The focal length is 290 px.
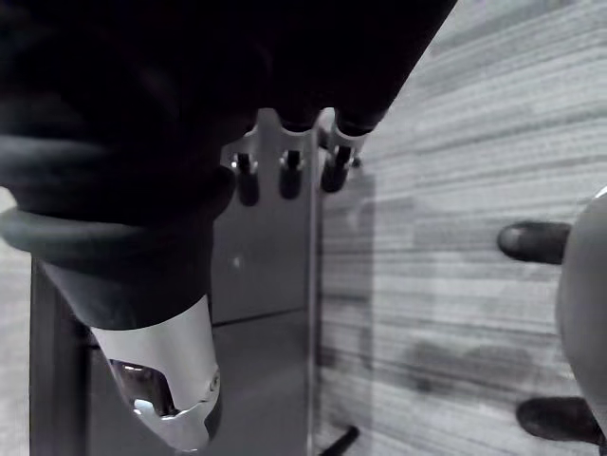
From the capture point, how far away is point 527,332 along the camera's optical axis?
47.8 centimetres

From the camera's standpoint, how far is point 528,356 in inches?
18.72

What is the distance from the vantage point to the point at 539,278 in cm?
47.4

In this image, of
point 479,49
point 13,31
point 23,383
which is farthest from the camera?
point 479,49

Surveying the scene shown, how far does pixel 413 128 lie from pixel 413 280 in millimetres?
321

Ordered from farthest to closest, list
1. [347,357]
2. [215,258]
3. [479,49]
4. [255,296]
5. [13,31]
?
[347,357] > [479,49] > [255,296] > [215,258] > [13,31]

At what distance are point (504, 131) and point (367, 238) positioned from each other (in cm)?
32.1

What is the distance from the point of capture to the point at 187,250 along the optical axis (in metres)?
0.062

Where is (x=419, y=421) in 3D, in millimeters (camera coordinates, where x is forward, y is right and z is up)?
(582, 253, -375)

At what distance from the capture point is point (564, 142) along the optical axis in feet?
1.496

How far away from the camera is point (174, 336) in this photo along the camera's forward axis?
0.070m

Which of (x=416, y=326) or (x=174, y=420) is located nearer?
(x=174, y=420)

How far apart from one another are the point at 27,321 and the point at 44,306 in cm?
1.5

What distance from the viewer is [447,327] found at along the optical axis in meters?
0.558

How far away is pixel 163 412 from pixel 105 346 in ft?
0.084

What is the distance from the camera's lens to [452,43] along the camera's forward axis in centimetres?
55.6

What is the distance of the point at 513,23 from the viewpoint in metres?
0.494

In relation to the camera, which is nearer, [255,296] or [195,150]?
[195,150]

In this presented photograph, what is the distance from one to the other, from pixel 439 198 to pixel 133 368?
1.989 ft

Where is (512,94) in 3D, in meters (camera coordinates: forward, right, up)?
(0.497, 0.381, 0.254)

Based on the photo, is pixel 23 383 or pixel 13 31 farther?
pixel 23 383

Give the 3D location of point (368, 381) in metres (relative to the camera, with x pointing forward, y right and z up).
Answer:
(0.657, 0.166, -0.330)

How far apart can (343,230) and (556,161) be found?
0.405m
